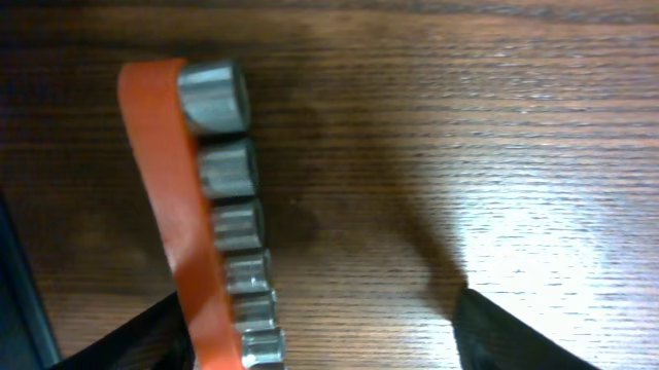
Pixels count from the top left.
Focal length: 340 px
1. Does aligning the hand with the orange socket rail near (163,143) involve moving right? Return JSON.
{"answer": false}
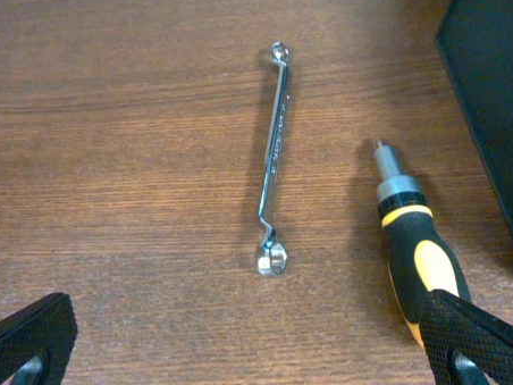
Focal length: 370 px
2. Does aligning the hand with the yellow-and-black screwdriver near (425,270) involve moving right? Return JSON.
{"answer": true}
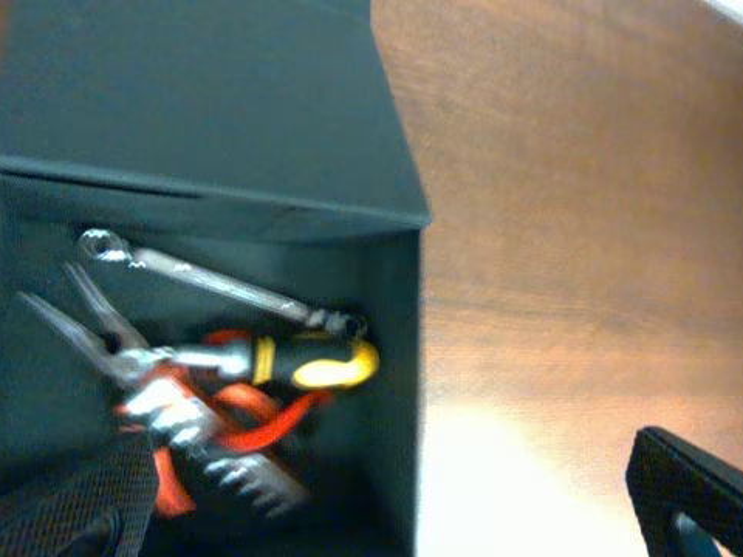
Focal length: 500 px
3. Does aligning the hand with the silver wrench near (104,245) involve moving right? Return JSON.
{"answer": false}
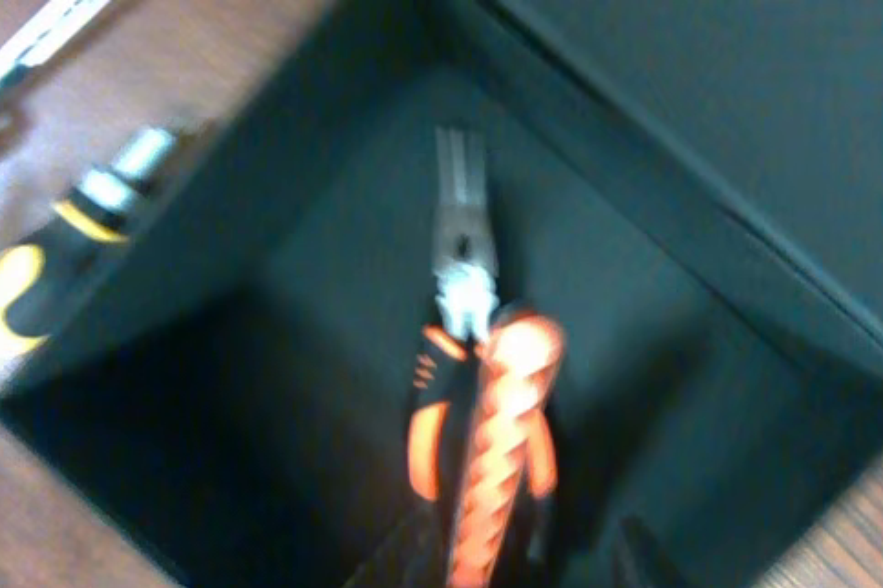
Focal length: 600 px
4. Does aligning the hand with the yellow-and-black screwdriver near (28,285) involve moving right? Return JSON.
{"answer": false}
